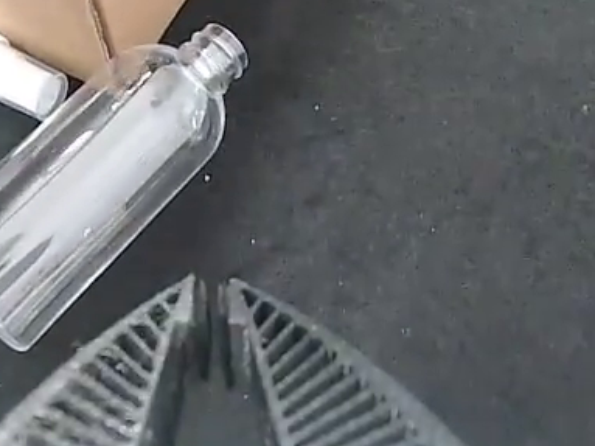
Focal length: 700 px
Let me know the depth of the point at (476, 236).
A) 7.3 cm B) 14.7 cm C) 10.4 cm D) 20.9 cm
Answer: D) 20.9 cm
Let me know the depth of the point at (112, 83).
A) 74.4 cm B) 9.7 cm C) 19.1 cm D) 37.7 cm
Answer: C) 19.1 cm
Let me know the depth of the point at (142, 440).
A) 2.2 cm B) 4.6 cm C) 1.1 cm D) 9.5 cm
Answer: D) 9.5 cm
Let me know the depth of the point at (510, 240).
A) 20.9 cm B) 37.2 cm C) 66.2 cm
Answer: A) 20.9 cm
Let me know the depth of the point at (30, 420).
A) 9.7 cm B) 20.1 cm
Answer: A) 9.7 cm
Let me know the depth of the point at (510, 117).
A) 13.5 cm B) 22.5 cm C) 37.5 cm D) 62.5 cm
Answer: B) 22.5 cm
